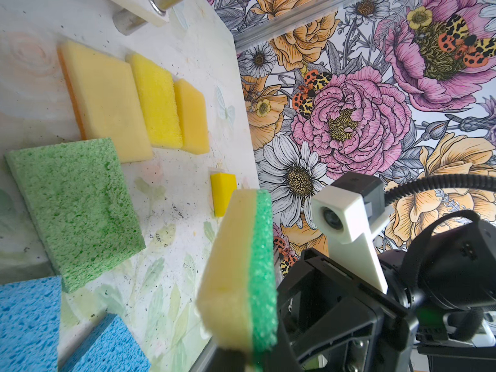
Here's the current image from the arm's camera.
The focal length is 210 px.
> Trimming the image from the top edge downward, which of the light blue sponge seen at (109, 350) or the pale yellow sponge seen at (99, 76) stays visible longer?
the light blue sponge
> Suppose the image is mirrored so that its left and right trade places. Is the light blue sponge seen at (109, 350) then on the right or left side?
right
